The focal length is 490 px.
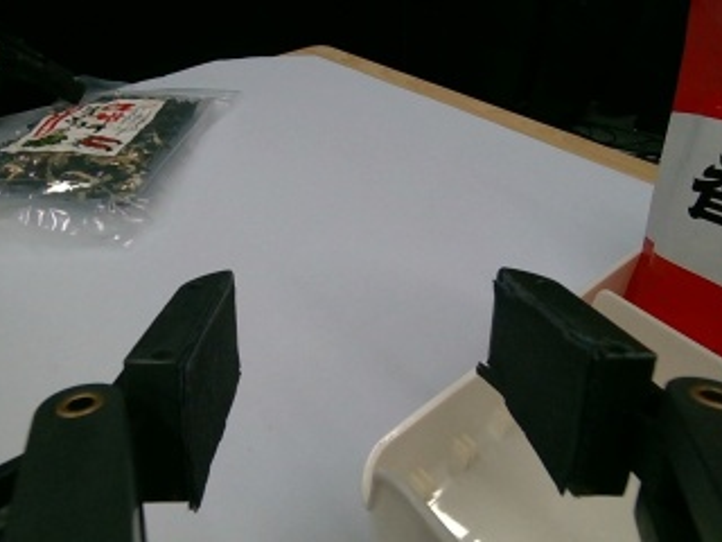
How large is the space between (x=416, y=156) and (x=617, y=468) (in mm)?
376

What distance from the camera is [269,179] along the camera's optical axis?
39.7 cm

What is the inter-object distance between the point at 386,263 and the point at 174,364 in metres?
0.260

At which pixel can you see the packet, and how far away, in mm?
(66, 154), 376 mm

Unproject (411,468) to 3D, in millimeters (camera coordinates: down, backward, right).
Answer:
(73, -184, 19)

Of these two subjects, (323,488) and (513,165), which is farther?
(513,165)

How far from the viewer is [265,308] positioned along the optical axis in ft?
0.941

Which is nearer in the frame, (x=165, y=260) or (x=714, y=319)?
(x=714, y=319)

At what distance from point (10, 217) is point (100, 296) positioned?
5.01 inches

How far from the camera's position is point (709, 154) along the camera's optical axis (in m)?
0.207

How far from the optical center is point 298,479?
0.690 feet

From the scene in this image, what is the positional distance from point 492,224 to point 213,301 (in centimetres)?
29.8

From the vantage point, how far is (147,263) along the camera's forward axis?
0.314 m

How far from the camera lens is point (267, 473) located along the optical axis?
0.693 ft

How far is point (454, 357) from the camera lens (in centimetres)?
26.4

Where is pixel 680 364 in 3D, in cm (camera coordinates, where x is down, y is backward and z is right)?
(3.5, -19.3, 11.9)

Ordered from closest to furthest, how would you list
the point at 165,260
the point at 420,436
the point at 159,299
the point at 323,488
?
the point at 420,436
the point at 323,488
the point at 159,299
the point at 165,260

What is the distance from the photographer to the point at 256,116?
0.488 m
